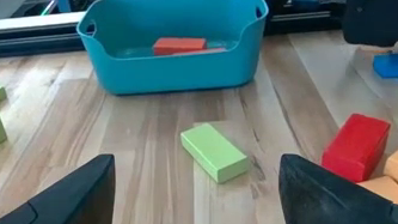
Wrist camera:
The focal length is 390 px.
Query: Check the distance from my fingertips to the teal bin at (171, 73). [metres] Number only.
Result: 0.308
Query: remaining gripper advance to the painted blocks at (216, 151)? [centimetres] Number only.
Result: 19.1
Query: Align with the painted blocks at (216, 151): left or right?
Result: right
